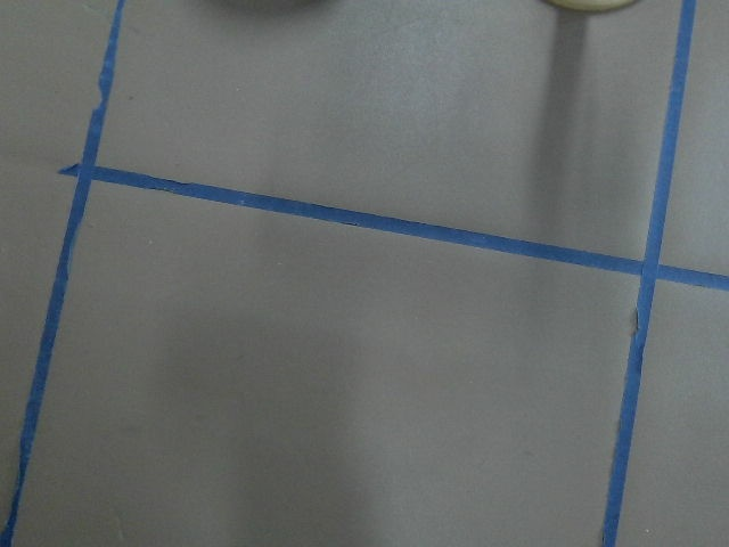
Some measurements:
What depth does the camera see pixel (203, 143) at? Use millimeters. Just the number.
371
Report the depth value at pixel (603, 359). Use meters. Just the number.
0.362
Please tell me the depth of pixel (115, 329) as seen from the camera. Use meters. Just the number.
0.365
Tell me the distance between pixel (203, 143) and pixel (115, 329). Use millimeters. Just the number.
144
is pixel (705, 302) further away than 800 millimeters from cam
No.
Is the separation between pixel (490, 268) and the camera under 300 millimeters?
No.
